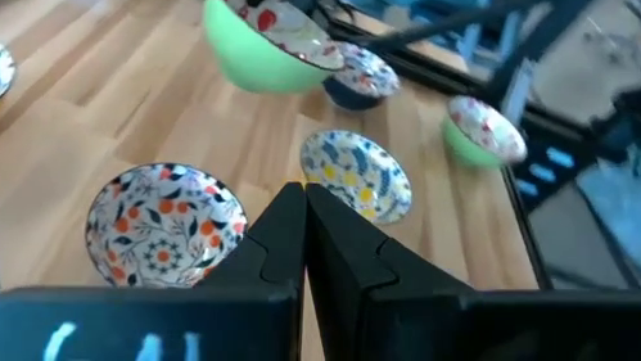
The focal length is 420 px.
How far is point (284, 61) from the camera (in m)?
0.265
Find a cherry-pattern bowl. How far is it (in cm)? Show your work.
Pixel: (501, 147)
Endpoints: (447, 107), (511, 162)
Span in pixels = √((511 − 447)² + (162 − 107)²) = 84 px
Physical span ≈ 11.3 cm
Distance = focal length × physical span ÷ span in pixels = 420 × 11.3 ÷ 84 = 56.5 cm
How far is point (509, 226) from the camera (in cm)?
52.9
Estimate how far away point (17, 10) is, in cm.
50.6
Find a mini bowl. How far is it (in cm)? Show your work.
Pixel: (347, 162)
Endpoints: (306, 139), (410, 206)
Span in pixels = √((410 − 306)² + (206 − 139)²) = 124 px
Physical span ≈ 12.6 cm
Distance = focal length × physical span ÷ span in pixels = 420 × 12.6 ÷ 124 = 42.7 cm
